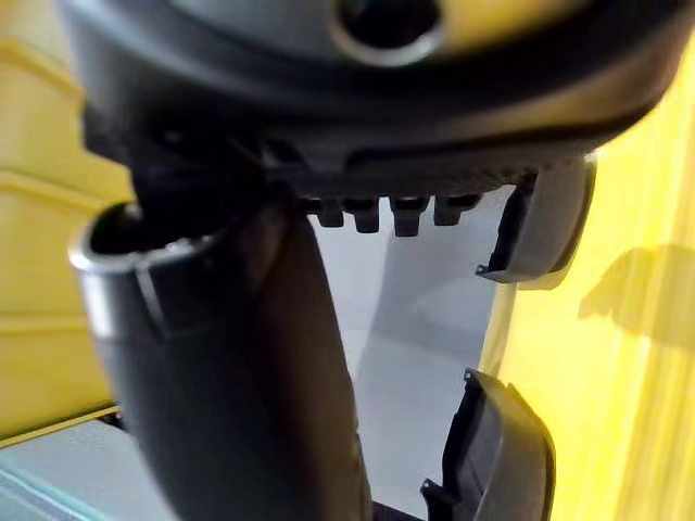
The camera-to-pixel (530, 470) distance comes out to 0.18 meters.
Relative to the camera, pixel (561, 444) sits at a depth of 0.17 meters.
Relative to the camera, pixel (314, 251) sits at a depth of 0.08 meters.
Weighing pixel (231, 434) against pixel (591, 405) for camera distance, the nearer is pixel (231, 434).
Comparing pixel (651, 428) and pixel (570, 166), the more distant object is pixel (570, 166).
